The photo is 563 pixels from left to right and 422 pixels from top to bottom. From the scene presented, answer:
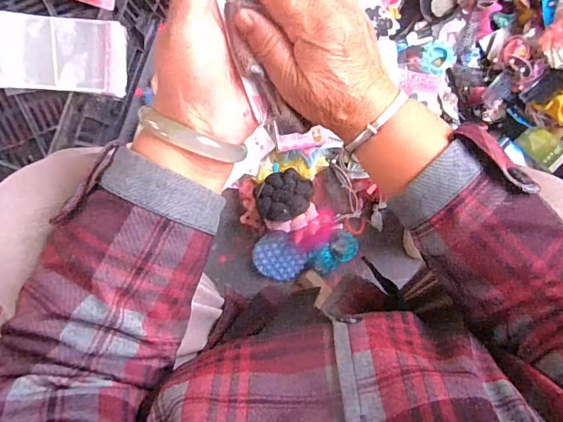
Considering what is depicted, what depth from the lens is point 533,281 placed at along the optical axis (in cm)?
28.0

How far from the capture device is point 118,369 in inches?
11.49

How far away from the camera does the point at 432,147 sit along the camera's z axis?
29.3 centimetres

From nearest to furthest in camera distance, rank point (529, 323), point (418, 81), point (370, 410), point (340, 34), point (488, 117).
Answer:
point (370, 410)
point (340, 34)
point (529, 323)
point (418, 81)
point (488, 117)

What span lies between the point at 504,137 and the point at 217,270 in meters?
0.602

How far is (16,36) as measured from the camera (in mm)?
611

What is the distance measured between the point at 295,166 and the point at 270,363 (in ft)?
1.715

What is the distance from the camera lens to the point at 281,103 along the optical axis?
11.72 inches

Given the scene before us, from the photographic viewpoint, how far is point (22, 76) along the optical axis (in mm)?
620

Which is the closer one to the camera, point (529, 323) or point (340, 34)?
point (340, 34)

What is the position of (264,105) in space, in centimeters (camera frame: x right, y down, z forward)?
(-1.1, -7.4, 30.3)

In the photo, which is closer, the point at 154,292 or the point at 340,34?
the point at 340,34

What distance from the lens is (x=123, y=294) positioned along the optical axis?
0.936 ft

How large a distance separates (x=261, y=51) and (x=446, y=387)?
0.231 meters

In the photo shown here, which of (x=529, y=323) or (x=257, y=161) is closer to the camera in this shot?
(x=529, y=323)

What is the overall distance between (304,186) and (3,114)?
1.465 feet

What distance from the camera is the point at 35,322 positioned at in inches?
11.25

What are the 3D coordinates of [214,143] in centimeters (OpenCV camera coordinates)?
(-4.5, -4.6, 29.8)

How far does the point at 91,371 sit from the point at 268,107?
20.7 cm

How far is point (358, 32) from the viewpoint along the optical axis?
0.905ft

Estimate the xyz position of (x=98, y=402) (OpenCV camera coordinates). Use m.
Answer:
(-0.108, 0.114, 0.265)

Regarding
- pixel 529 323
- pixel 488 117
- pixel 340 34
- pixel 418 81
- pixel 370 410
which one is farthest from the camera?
pixel 488 117

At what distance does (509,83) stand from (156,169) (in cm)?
71.8
